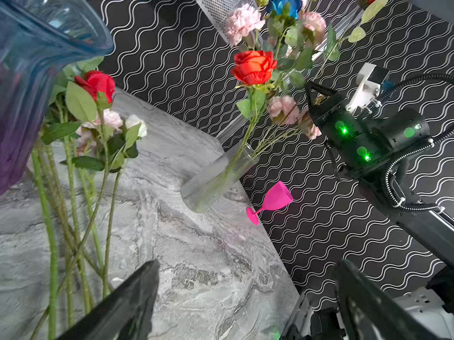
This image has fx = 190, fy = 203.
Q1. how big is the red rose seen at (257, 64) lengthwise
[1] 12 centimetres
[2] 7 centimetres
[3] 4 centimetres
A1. [2]

